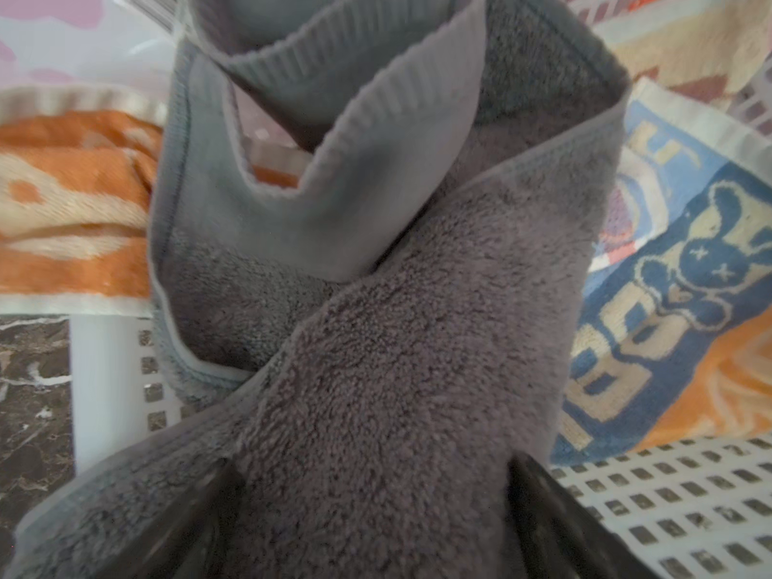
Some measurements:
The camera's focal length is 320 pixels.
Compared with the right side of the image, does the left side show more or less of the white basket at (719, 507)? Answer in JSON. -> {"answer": "less"}
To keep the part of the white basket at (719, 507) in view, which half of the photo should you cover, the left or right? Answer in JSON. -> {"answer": "left"}
